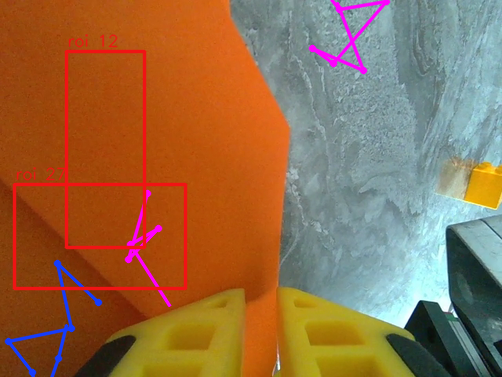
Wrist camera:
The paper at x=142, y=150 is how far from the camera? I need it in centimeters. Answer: About 6.4 cm.
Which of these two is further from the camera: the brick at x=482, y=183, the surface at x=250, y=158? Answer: The brick at x=482, y=183.
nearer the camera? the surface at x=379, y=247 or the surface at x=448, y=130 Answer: The surface at x=379, y=247.
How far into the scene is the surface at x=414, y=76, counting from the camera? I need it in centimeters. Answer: About 15.9 cm.
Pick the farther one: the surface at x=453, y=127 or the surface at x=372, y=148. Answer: The surface at x=453, y=127.
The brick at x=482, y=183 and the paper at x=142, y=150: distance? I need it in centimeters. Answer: About 38.6 cm.
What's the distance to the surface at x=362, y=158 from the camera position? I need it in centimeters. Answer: About 14.2 cm.
